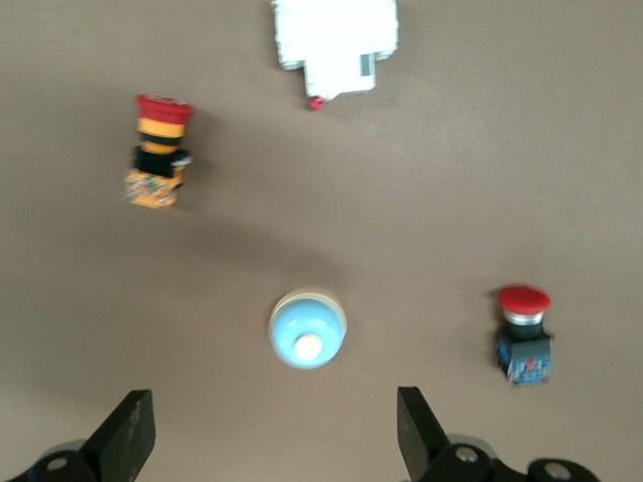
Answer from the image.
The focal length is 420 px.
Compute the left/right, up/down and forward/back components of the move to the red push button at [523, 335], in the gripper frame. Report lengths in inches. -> right 7.6, down 1.4, forward 6.6
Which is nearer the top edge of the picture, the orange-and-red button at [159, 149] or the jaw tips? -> the orange-and-red button at [159, 149]
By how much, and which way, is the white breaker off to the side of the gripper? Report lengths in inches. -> right 1.3
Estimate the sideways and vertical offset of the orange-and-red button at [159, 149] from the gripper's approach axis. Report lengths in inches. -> left 3.5, up 4.4
